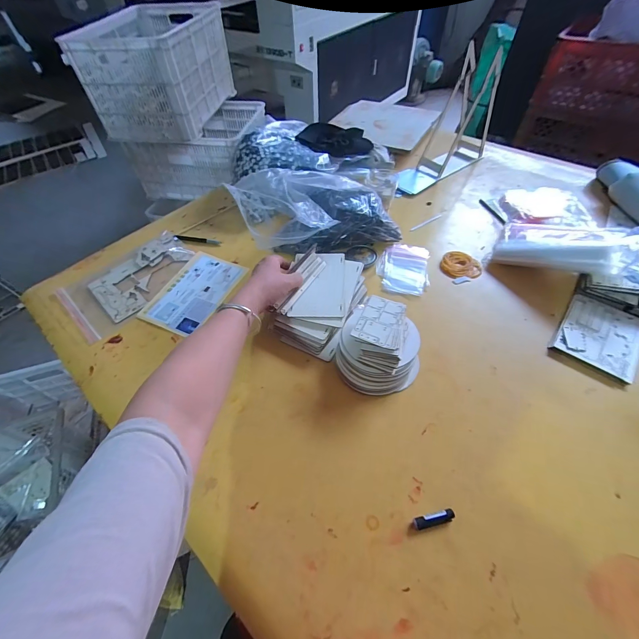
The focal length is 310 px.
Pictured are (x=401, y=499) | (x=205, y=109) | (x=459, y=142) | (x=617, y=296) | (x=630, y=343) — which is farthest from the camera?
(x=205, y=109)

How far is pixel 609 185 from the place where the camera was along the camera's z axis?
0.804m

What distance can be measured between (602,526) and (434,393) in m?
0.237

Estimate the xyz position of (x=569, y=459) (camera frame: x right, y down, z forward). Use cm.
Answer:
(34.1, 19.3, 42.6)

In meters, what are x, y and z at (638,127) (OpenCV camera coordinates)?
(1.074, -0.644, 1.118)

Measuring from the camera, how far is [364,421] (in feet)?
1.496

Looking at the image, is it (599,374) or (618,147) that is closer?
(599,374)

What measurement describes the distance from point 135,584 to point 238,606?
22.7 cm

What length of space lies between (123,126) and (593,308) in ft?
5.835

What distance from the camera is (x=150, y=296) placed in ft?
2.068

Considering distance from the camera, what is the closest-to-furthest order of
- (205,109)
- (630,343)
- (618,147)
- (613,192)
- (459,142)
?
1. (630,343)
2. (613,192)
3. (459,142)
4. (618,147)
5. (205,109)

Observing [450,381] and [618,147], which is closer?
[450,381]

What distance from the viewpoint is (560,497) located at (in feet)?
1.297

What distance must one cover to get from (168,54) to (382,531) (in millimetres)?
1549

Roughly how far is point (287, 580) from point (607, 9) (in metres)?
1.682

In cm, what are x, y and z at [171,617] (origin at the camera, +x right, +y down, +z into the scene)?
(-44.0, 88.5, 84.5)

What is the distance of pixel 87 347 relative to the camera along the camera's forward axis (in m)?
0.552

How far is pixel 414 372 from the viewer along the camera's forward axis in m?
0.494

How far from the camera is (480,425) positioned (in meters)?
0.449

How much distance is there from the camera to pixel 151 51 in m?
1.101

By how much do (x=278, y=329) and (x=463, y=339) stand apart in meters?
0.328

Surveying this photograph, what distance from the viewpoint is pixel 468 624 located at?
1.039 ft

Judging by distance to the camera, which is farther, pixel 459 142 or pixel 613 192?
pixel 459 142
